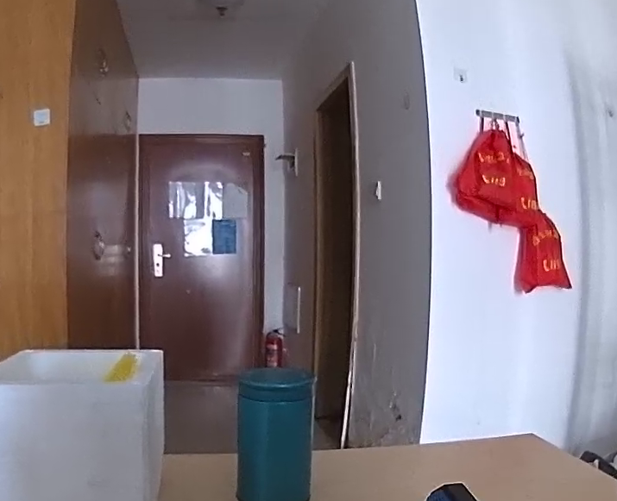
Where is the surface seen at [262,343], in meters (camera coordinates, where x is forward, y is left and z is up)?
(4.232, 0.365, -0.750)

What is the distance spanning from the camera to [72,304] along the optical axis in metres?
1.732

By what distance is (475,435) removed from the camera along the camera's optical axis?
185.9 cm

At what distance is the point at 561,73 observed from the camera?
6.513ft

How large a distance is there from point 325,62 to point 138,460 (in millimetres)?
2966

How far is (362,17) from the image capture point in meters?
2.407

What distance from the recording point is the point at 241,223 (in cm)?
421.3

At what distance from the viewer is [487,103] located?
1884 mm

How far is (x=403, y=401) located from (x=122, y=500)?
66.48 inches

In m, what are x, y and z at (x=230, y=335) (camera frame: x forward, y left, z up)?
(4.171, 0.616, -0.674)

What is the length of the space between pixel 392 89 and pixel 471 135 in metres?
0.439

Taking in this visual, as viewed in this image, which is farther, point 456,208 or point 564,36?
point 564,36

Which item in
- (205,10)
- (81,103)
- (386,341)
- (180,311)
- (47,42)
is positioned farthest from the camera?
(180,311)

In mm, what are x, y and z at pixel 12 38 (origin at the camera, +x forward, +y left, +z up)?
(1599, 1009, 815)

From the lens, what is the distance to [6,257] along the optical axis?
5.217 feet

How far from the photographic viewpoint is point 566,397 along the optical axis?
196.8cm

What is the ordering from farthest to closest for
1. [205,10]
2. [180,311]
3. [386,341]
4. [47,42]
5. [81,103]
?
[180,311], [205,10], [386,341], [81,103], [47,42]

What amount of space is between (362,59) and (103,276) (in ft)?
5.362

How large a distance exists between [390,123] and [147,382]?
192.3cm

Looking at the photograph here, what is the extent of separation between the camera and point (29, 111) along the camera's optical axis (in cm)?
161.6

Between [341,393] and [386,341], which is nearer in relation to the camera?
[386,341]

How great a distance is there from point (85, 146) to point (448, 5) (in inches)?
60.41
